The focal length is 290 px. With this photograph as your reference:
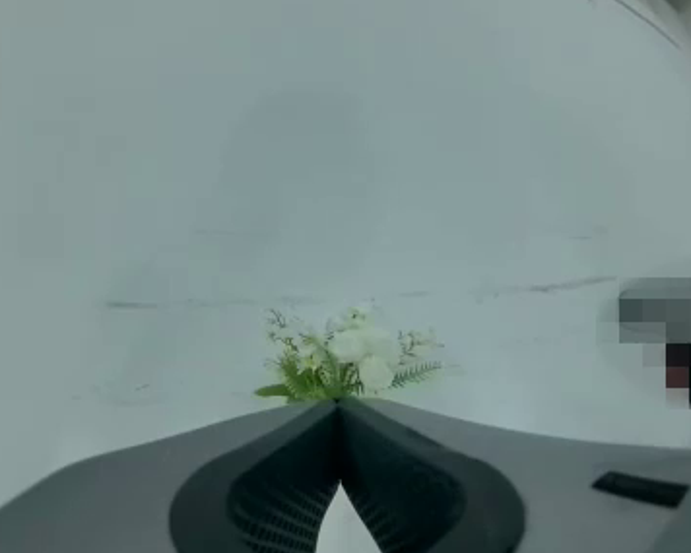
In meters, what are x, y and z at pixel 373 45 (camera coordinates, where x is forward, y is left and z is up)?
(0.463, -0.056, 0.444)

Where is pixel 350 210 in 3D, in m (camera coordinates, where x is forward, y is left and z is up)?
(0.456, -0.008, 0.105)

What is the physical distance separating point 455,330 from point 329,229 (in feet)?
0.897

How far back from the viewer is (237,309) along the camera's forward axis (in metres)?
0.429

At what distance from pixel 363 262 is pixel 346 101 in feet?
0.929

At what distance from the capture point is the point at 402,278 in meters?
0.471

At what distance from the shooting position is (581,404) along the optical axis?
1.764 feet

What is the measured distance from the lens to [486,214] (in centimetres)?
49.7

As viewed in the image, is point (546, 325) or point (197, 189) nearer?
point (197, 189)

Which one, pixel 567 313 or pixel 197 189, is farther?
pixel 567 313

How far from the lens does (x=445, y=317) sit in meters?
0.483

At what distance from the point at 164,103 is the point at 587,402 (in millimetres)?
1056

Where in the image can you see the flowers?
(348, 356)

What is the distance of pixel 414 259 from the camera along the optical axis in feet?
1.554

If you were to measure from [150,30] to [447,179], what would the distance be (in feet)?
2.145

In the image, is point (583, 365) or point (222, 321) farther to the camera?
point (583, 365)

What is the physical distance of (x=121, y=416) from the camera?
1.300ft

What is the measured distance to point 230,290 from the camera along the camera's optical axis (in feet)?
1.400
